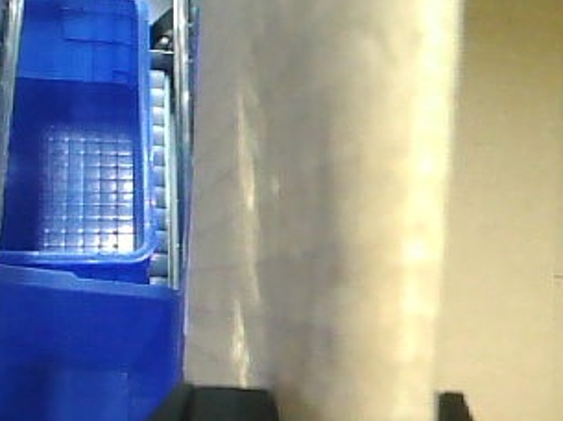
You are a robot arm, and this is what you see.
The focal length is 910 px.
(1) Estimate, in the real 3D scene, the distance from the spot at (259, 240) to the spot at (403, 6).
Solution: Somewhere around 5.0 cm.
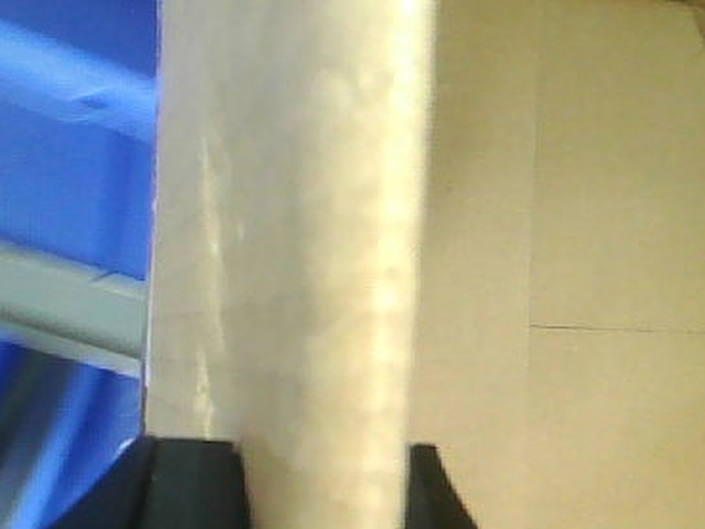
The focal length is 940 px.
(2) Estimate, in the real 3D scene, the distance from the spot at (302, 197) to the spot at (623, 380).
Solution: Somewhere around 28.5 cm.
